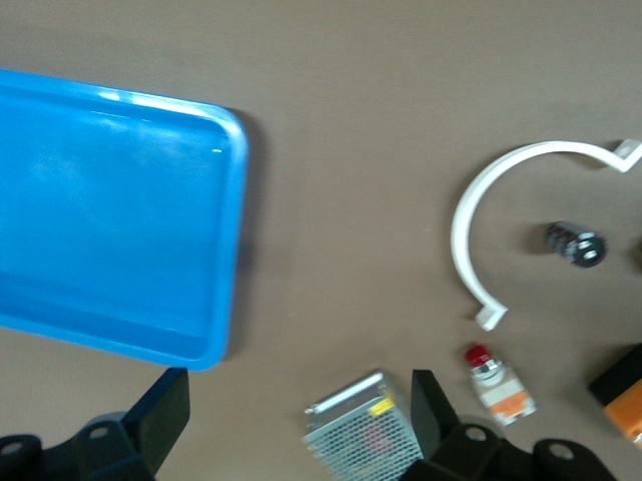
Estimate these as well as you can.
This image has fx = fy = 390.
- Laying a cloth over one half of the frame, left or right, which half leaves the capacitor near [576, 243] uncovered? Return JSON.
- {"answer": "left"}
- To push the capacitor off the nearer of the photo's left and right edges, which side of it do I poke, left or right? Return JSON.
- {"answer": "left"}
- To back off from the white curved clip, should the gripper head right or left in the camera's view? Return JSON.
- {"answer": "left"}
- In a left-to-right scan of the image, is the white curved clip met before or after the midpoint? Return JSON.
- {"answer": "after"}
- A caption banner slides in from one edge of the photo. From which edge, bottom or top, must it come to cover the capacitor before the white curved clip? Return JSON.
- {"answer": "bottom"}
